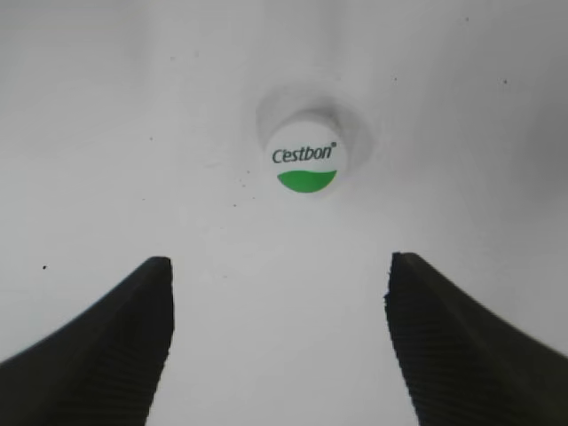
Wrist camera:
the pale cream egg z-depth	Pale cream egg not visible
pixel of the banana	Not found
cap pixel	(304, 154)
